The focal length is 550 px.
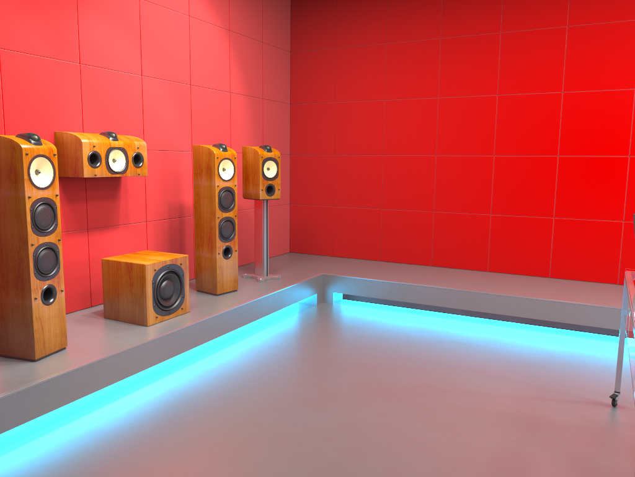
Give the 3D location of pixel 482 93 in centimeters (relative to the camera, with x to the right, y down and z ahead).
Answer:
(139, -122, 464)

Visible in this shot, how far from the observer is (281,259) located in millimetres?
5270

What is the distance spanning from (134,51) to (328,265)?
94.6 inches

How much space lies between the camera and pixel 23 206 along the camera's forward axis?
8.06 feet

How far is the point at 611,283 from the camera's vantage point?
436 centimetres

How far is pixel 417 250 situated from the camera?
5.06 metres

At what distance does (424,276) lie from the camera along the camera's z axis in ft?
15.1

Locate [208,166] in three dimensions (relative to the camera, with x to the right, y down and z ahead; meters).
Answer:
(-0.75, -0.49, 3.75)

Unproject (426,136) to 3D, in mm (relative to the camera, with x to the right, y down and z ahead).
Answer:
(975, -904, 4901)

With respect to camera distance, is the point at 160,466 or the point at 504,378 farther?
the point at 504,378

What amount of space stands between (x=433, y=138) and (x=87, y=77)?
287cm

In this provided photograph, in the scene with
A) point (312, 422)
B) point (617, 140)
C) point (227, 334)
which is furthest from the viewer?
point (617, 140)

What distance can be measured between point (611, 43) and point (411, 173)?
72.4 inches

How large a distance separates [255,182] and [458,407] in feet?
7.53

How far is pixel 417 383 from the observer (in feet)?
9.80

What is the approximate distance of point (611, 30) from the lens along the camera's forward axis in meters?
4.16

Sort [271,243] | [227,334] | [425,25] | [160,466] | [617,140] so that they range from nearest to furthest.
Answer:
[160,466]
[227,334]
[617,140]
[425,25]
[271,243]

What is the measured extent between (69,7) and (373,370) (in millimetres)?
2751

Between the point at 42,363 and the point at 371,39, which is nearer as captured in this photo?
the point at 42,363

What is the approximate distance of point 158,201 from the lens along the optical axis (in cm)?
397

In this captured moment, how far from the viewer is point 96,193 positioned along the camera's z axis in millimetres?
3479

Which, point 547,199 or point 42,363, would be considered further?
point 547,199

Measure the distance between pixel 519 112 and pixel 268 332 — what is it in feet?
8.90
